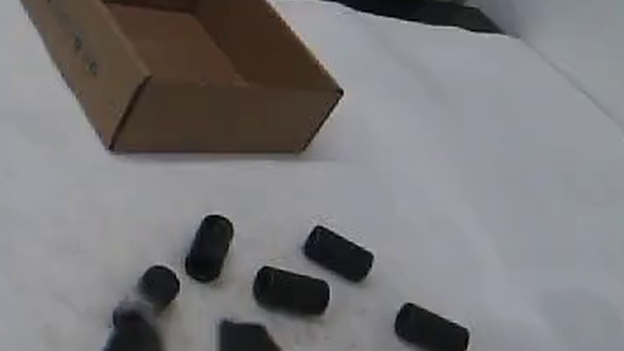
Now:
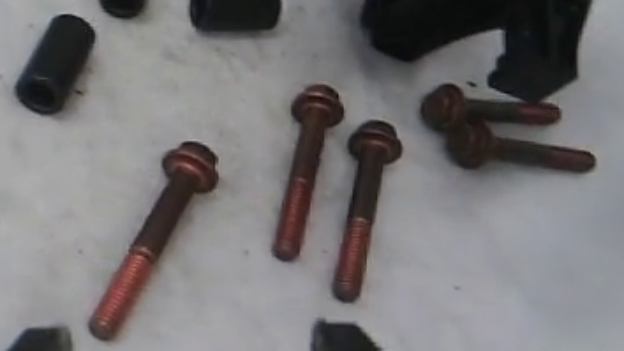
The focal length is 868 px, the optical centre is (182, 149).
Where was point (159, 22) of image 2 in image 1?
[229, 290]
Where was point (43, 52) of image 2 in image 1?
[139, 289]
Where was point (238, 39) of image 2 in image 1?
[291, 316]
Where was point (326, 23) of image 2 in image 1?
[366, 322]
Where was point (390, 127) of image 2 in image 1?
out of view
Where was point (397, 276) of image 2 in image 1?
out of view
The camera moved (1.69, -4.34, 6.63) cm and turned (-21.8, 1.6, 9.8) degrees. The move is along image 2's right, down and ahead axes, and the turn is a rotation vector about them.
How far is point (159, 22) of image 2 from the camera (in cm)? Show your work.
In image 1: (229, 290)
Lens distortion: small
Corrected for the turn = (229, 290) rotated by (21.8, -1.6, -9.8) degrees = (200, -51)
Parallax in y = -51 - 22 = -73 px
Pixels from centre = -51 - 149 = -200 px
Depth = (focal length * move down - pixels from centre * move ahead) / parallax = (868 * (-4.34) - (-200) * 6.63) / (-73) = (-3767.12 - (-1326)) / (-73) = -2441.12 / (-73) = 33.4 cm
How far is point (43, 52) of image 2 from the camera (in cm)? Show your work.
In image 1: (139, 289)
Lens distortion: small
Corrected for the turn = (139, 289) rotated by (21.8, -1.6, -9.8) degrees = (110, -36)
Parallax in y = -36 - 52 = -88 px
Pixels from centre = -36 - 149 = -185 px
Depth = (focal length * move down - pixels from centre * move ahead) / parallax = (868 * (-4.34) - (-185) * 6.63) / (-88) = (-3767.12 - (-1226.55)) / (-88) = -2540.57 / (-88) = 28.9 cm
